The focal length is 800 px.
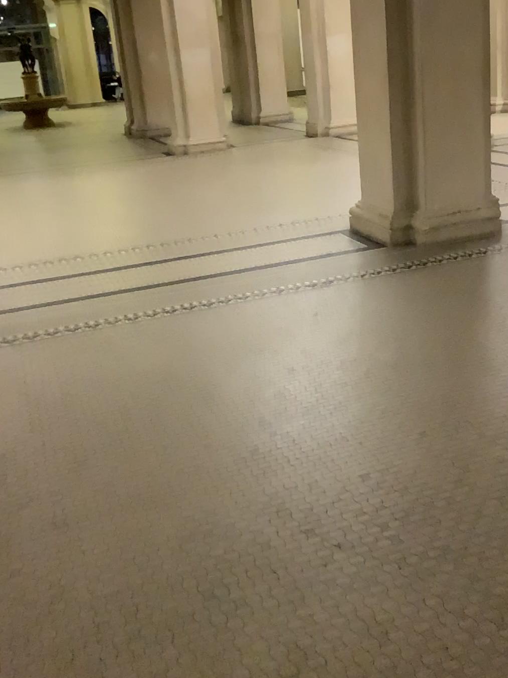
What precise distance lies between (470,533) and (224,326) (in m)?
2.37

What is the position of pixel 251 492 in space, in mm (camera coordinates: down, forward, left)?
(563, 3016, 8)

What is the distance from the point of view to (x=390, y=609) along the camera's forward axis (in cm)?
233

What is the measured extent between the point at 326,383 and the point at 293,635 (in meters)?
1.68

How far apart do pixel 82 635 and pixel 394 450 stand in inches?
54.3

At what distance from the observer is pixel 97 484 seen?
3.19 meters

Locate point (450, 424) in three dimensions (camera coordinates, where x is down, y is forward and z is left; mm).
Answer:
(353, 3333, -819)

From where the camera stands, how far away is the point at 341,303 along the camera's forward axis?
192 inches

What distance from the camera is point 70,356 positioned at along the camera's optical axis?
4.54m

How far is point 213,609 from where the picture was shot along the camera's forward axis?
7.91ft

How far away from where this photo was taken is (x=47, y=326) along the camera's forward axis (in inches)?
195

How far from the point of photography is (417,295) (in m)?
4.89

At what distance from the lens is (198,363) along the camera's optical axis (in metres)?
4.23

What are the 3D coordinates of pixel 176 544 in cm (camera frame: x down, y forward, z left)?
(68, 274, 26)

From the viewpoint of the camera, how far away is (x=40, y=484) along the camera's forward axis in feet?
10.6
